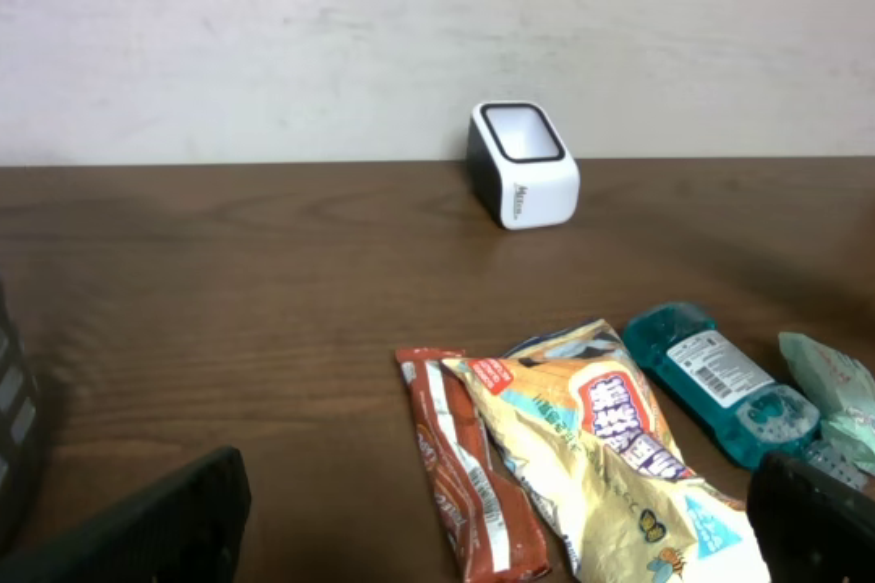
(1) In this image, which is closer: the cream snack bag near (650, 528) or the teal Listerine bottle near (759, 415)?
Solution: the cream snack bag
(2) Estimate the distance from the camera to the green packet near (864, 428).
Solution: 0.335 m
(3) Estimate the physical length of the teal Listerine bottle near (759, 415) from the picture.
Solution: 0.137 m
